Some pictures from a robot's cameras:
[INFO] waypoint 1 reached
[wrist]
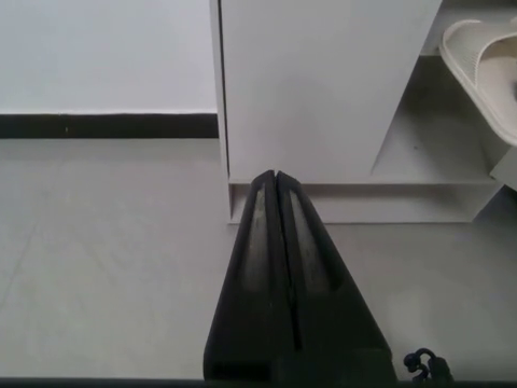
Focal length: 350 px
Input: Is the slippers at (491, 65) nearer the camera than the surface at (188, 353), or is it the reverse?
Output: The slippers at (491, 65), it seems.
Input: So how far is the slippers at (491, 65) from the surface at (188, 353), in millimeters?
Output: About 636 mm.
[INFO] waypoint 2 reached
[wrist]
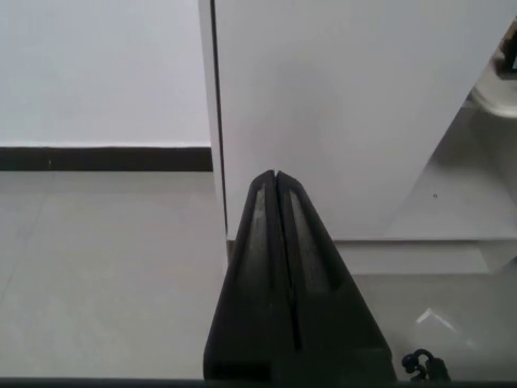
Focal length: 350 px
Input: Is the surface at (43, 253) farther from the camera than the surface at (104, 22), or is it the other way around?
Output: I think the surface at (43, 253).
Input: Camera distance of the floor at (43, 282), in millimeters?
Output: The floor at (43, 282) sits about 658 mm away.
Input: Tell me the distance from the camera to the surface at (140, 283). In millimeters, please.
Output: It's 671 mm away.
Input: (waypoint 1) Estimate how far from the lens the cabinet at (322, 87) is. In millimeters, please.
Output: About 502 mm from the camera.
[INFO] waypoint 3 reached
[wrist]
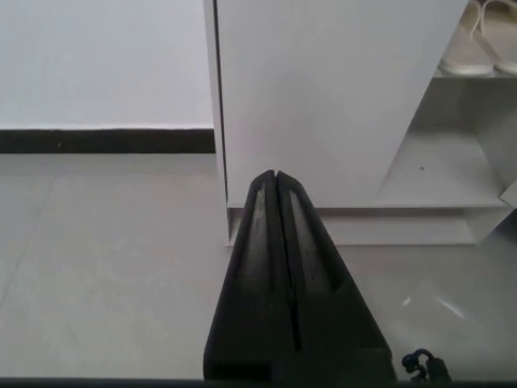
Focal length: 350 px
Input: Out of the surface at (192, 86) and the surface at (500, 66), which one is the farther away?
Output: The surface at (192, 86), by depth.
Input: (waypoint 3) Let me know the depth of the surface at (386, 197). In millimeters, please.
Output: That's 654 mm.
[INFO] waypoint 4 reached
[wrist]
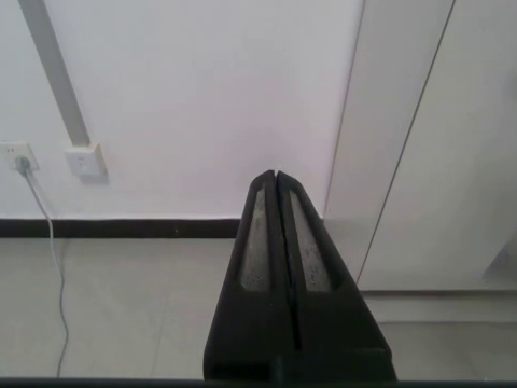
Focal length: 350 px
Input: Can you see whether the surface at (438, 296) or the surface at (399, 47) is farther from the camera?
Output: My answer is the surface at (438, 296).
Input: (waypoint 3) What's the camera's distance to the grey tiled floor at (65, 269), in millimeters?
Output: Around 686 mm.
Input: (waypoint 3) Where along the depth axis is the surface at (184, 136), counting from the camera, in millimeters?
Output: Close to 829 mm.
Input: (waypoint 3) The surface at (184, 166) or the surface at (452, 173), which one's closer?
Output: The surface at (452, 173) is closer to the camera.
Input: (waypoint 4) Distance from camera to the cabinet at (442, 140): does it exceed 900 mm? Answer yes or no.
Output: No.
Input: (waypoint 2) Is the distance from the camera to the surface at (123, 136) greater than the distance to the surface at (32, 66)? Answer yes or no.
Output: Yes.
